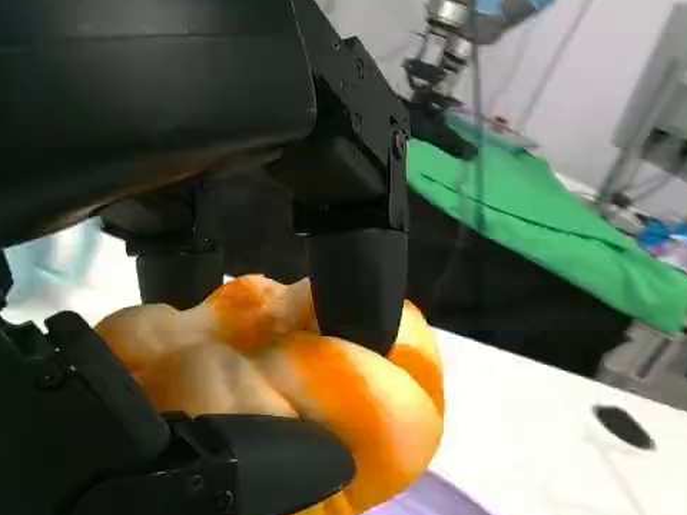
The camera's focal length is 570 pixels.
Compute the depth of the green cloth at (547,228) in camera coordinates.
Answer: 76.7 centimeters
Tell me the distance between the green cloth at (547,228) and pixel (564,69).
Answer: 138.0 centimeters
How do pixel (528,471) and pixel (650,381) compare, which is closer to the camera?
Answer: pixel (528,471)
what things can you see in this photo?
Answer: black robot fingers, a lumpy orange and cream object that looks like bread, a white table, a green cloth, a small dark oval thing and part of another robot arm in the back.
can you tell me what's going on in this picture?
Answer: a black robotic hand is holding a soft-looking orange and cream item, maybe a bread roll, over a white table, with a green cloth draped over something behind it.
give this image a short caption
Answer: robot hand gripping a bread-like object
